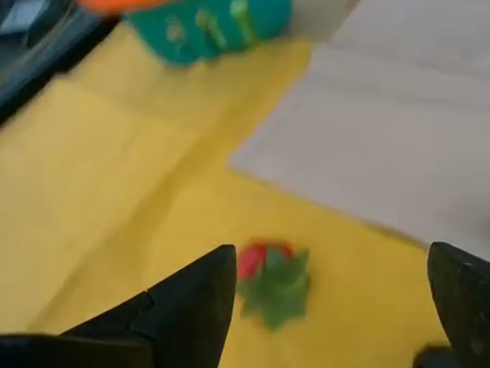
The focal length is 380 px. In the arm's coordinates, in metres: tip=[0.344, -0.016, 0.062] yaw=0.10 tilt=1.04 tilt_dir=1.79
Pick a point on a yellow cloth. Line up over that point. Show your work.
Yellow cloth: pixel (334, 360)
Going straight down, the gripper lands at: (344, 339)
Error right in the picture ≈ -0.005 m
Error up in the picture ≈ -0.009 m
Picture right, in the arm's axes = (cos(yaw), sin(yaw)) = (cos(0.10), sin(0.10)) = (0.995, 0.100)
Picture up, in the arm's axes = (-sin(yaw), cos(yaw)) = (-0.100, 0.995)
Move = error right × picture right + error up × picture up = -0.005 × (0.995, 0.100) + (-0.009) × (-0.100, 0.995) = (-0.004, -0.009) m
Target = tip + move = (0.344, -0.016) + (-0.004, -0.009) = (0.340, -0.025) m
Distance to move = √((-0.004)² + (-0.009)²) = 0.010 m
Lined up already (within 0.02 m)? 0.010 < 0.02, so yes
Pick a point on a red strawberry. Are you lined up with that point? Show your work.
Red strawberry: pixel (254, 254)
Going straight down, the gripper lands at: (344, 339)
Error right in the picture ≈ -0.034 m
Error up in the picture ≈ 0.031 m
Picture right, in the arm's axes = (cos(yaw), sin(yaw)) = (cos(0.10), sin(0.10)) = (0.995, 0.100)
Picture up, in the arm's axes = (-sin(yaw), cos(yaw)) = (-0.100, 0.995)
Move = error right × picture right + error up × picture up = -0.034 × (0.995, 0.100) + 0.031 × (-0.100, 0.995) = (-0.037, 0.027) m
Target = tip + move = (0.344, -0.016) + (-0.037, 0.027) = (0.307, 0.011) m
Distance to move = √((-0.037)² + 0.027²) = 0.046 m
Lined up (within 0.02 m)? 0.046 ≥ 0.02, so no
